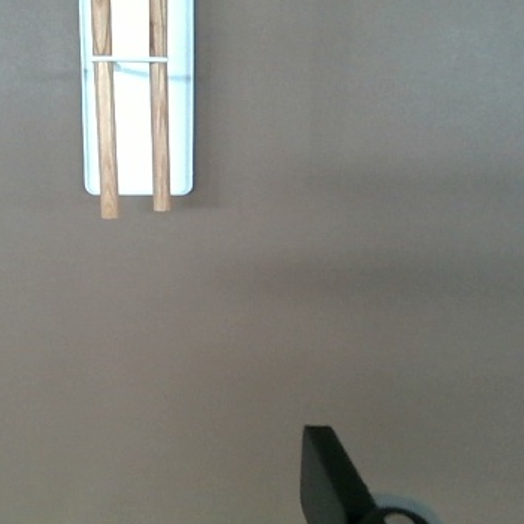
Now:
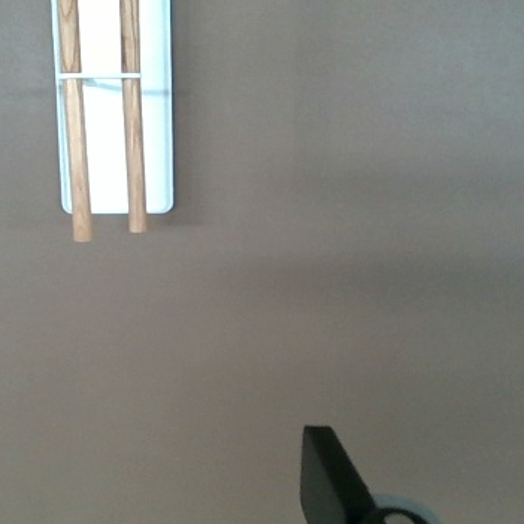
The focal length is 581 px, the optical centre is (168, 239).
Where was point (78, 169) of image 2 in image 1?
[107, 148]
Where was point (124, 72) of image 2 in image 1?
[152, 56]
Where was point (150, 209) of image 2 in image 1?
[172, 190]
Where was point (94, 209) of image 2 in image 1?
[120, 190]
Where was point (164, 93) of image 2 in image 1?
[186, 78]
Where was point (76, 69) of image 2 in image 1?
[108, 52]
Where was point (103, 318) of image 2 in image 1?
[123, 297]
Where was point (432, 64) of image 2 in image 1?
[446, 54]
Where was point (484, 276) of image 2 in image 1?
[492, 261]
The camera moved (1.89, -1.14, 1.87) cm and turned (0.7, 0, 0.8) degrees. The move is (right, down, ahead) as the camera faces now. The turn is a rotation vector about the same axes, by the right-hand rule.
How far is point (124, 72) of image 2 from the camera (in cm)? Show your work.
Same point in image 1: (152, 56)
Lens distortion: small
Without the rotation = (152, 56) rotated by (-0.7, 0, -0.8) degrees = (150, 64)
Shift in x = 150 - 124 = 26 px
Pixels from centre = 150 - 168 = -18 px
Depth = (focal length * move right - pixels from centre * move ahead) / shift = (581 * 1.89 - (-18) * 1.87) / 26 = (1098.09 - (-33.66)) / 26 = 1131.75 / 26 = 43.5 cm
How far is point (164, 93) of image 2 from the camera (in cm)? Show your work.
Same point in image 1: (186, 78)
Lens distortion: small
Without the rotation = (186, 78) rotated by (-0.7, 0, -0.8) degrees = (184, 85)
Shift in x = 184 - 164 = 20 px
Pixels from centre = 184 - 168 = 16 px
Depth = (focal length * move right - pixels from centre * move ahead) / shift = (581 * 1.89 - 16 * 1.87) / 20 = (1098.09 - 29.92) / 20 = 1068.17 / 20 = 53.4 cm
